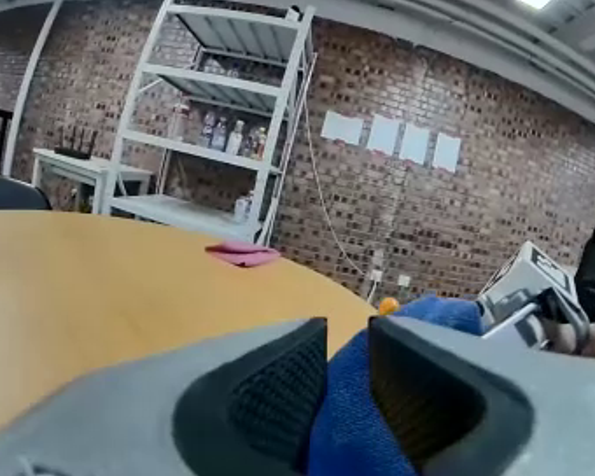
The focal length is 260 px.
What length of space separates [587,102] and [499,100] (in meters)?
1.293

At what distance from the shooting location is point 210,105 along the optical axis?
1.954 meters

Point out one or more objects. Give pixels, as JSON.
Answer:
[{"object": "cloth", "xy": [357, 462]}]

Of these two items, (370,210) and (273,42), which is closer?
(273,42)

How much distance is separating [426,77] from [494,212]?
1322mm

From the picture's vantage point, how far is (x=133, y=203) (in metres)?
1.541

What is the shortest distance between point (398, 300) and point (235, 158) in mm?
1657

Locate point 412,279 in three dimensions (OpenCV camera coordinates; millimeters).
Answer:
(927, 362, 2048)

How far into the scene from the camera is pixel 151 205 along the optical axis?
5.313 feet

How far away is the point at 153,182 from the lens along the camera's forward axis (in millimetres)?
2097

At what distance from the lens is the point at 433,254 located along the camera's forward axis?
1995 millimetres

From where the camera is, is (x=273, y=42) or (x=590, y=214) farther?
(x=590, y=214)

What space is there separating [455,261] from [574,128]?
6.478 feet

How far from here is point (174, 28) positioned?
1.850 m

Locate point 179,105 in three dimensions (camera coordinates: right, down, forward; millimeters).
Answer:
(-771, -797, 1509)

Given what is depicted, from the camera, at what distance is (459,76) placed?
5.564 ft

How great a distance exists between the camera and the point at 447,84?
1726mm

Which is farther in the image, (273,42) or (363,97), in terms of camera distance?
(363,97)
